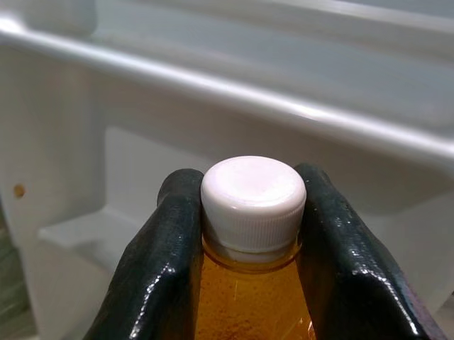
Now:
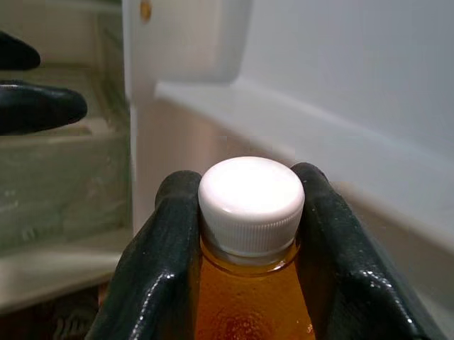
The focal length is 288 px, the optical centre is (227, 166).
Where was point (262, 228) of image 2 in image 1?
moved
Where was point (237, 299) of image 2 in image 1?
moved
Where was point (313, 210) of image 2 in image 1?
on the gripper
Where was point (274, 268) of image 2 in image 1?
moved
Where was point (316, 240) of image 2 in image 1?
on the gripper
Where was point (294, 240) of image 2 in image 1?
on the gripper
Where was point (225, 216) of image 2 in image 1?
moved
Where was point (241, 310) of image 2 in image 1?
moved
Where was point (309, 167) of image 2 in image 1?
on the gripper
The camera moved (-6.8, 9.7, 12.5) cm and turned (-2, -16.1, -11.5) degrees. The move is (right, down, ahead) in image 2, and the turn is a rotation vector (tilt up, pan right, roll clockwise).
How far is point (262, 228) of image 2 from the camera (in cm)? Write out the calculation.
In image 1: it moved, so can't triangulate
Depth by eye ≈ 6.5 cm
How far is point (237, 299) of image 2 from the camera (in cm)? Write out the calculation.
In image 1: it moved, so can't triangulate
Depth by eye ≈ 7.6 cm
